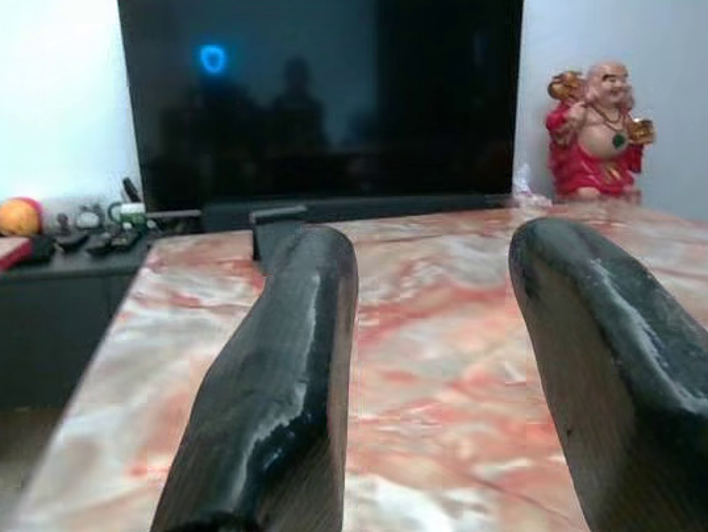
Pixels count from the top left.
How far away does the spot at (615, 348) sit from the point where this was shot? Report lengths in mm. Just the number. 65
Is the spot at (361, 474) less than 200 mm from the camera? (Y/N) N
Between the spot at (615, 348) and the spot at (86, 526), what's the distance? Report lengths in mm. Just the number. 315
What's the length of the vector from the spot at (616, 221) to the spot at (602, 146)? Report lengths in mm. Just the number. 754
